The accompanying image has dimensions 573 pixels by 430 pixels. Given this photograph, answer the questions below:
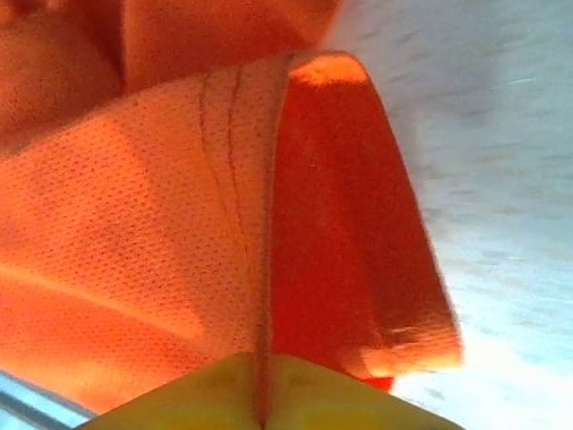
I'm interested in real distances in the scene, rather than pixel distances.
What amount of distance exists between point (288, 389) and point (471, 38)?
0.114m

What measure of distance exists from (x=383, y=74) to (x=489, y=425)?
0.375 feet

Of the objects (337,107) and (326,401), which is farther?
(337,107)

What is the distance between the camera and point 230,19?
14.7 centimetres

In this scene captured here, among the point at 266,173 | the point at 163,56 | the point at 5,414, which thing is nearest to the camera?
the point at 266,173

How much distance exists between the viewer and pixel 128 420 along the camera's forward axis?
0.068 metres

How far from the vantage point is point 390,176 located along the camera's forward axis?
0.138 m

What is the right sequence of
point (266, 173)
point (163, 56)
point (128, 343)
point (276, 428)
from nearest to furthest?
point (276, 428) → point (266, 173) → point (128, 343) → point (163, 56)

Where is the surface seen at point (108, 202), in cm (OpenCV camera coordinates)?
(-3.8, -0.3, 10.8)

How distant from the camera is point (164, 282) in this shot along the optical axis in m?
0.111

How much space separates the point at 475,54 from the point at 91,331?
128 mm

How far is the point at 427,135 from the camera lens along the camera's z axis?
0.155m

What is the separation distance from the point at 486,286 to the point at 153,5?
5.06 inches

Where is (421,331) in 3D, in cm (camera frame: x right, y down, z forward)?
(3.6, 3.1, 14.0)

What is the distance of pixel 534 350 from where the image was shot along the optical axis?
0.522 feet

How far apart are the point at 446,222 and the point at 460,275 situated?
0.055 feet

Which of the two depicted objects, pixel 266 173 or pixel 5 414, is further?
pixel 5 414

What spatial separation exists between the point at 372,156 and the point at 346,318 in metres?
0.043

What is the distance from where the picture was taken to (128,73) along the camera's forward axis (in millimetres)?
147

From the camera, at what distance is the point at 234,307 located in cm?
10.9

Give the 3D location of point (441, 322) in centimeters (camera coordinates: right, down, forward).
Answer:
(4.1, 2.8, 14.0)

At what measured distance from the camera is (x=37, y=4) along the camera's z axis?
0.170 meters

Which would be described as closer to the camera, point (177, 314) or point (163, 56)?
point (177, 314)
